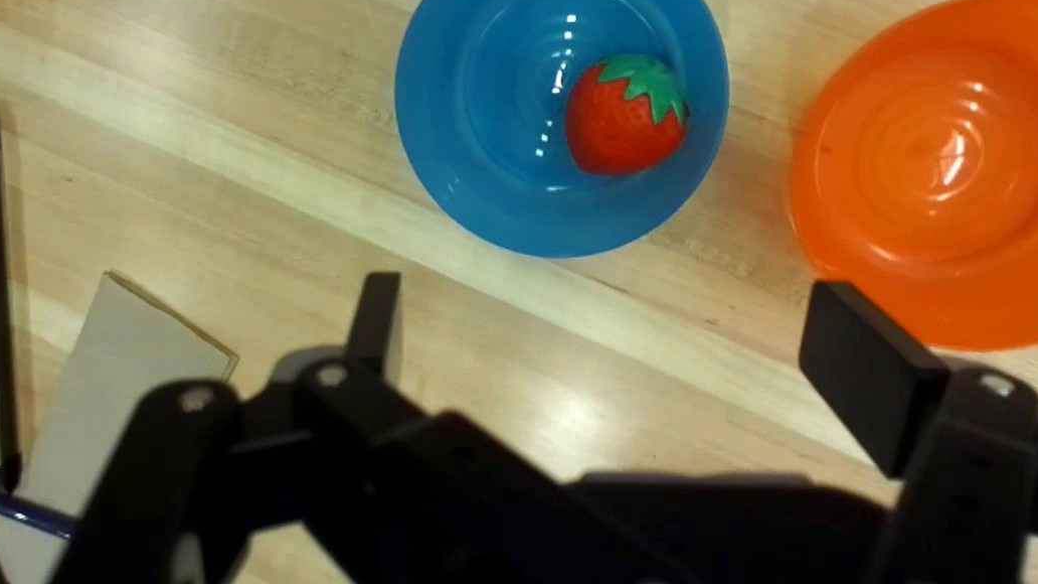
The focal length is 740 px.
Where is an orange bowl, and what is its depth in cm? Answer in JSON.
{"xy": [943, 151], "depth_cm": 28.3}
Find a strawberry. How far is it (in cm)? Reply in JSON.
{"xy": [616, 129], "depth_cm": 26.6}
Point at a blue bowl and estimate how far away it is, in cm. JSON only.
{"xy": [511, 110], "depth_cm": 31.4}
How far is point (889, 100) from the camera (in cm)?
27.9
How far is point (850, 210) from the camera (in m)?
0.293
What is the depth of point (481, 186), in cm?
31.8
